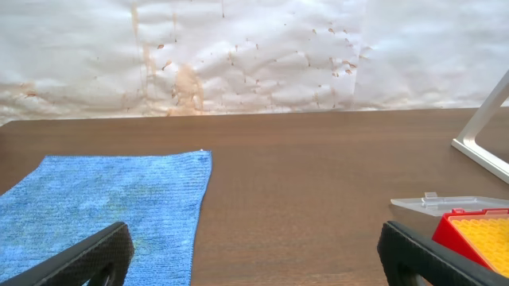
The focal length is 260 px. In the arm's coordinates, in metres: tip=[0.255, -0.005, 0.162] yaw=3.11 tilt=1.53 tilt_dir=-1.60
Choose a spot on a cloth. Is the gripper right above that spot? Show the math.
Cloth: at (82, 193)
Where the gripper would land: below the picture
Gap right in the picture ≈ -0.257 m
Gap up in the picture ≈ 0.207 m
Picture right, in the arm's axes = (cos(yaw), sin(yaw)) = (cos(3.11), sin(3.11)) = (-1.000, 0.032)
Picture up, in the arm's axes = (-sin(yaw), cos(yaw)) = (-0.032, -1.000)
Move = gap right · picture right + gap up · picture up = -0.257 · (-1.000, 0.032) + 0.207 · (-0.032, -1.000) = (0.250, -0.215) m
New position = tip + move = (0.255, -0.005) + (0.250, -0.215) = (0.505, -0.220) m
Distance to move = √(0.250² + (-0.215)²) = 0.330 m
Lined up (within 0.02 m)? 0.330 ≥ 0.02, so no
